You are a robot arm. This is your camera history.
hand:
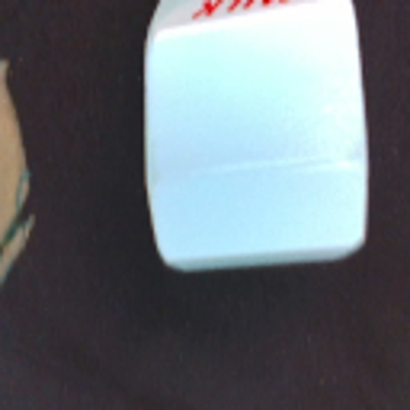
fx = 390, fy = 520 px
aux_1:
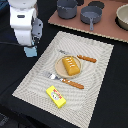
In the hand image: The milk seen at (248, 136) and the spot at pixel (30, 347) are 16 cm apart.
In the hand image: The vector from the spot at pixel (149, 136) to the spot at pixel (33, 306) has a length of 12 cm.
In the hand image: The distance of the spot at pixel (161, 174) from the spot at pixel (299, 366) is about 13 cm.
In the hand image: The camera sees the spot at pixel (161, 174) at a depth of 11 cm.
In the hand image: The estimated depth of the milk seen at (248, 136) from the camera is 10 cm.
